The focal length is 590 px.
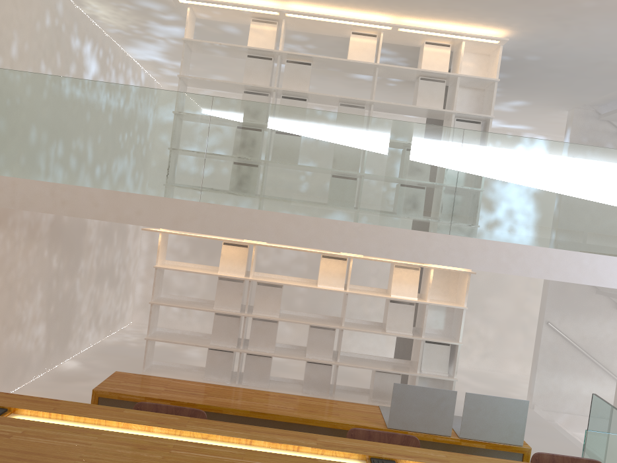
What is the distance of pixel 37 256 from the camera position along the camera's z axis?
582cm

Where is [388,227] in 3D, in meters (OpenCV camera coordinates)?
(0.56, -0.03, 4.12)

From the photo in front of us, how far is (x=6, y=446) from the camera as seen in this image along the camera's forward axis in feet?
5.91

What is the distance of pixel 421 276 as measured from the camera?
6.57 m

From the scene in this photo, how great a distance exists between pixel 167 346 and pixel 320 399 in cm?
417

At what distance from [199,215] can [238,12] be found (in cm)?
224

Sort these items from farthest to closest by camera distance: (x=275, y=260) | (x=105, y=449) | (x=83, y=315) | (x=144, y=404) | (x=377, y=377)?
(x=275, y=260) → (x=83, y=315) → (x=377, y=377) → (x=144, y=404) → (x=105, y=449)

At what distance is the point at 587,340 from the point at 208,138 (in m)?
5.84

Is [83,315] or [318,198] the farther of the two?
[83,315]

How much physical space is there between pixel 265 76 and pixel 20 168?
2257 millimetres

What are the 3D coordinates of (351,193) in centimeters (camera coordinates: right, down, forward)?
(31, -27, 423)

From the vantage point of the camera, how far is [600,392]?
7.58 meters

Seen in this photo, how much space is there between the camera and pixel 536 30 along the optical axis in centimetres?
505

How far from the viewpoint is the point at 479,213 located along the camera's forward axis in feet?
13.9

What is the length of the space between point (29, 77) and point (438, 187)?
3.05 m

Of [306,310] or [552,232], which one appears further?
[306,310]

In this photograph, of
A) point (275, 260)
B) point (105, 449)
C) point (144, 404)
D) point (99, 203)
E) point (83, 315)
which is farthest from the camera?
point (275, 260)

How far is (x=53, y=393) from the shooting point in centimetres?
575

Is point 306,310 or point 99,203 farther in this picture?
point 306,310

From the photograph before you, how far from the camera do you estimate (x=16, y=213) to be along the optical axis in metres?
5.27

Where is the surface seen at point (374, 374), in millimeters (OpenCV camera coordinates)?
(616, 1329, 5435)

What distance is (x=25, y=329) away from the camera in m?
5.74

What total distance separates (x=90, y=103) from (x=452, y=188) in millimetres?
2677
